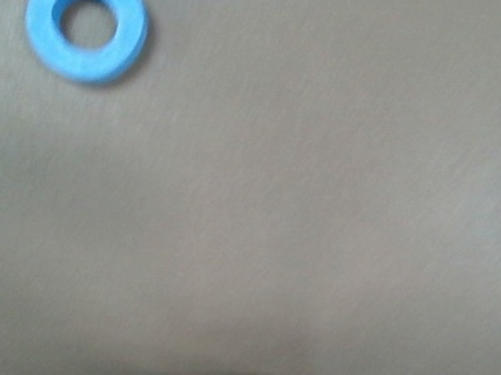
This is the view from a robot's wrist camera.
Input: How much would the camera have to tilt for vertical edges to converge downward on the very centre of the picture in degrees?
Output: 1 degree
